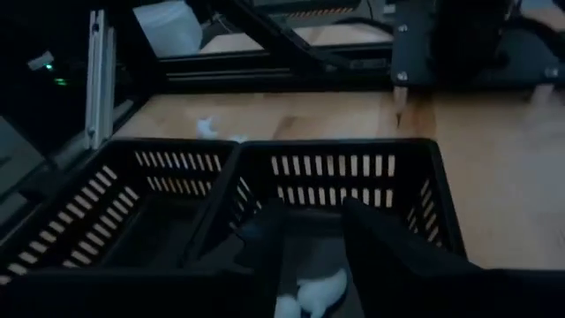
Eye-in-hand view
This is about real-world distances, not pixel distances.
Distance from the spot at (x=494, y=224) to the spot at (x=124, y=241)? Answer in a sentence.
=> The vector from the spot at (x=124, y=241) to the spot at (x=494, y=224) has a length of 24.4 centimeters.
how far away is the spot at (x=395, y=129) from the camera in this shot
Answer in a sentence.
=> The distance from the camera to the spot at (x=395, y=129) is 24.1 centimeters.
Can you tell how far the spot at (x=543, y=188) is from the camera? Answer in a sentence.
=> Measured from the camera, the spot at (x=543, y=188) is 17.8 centimeters away.
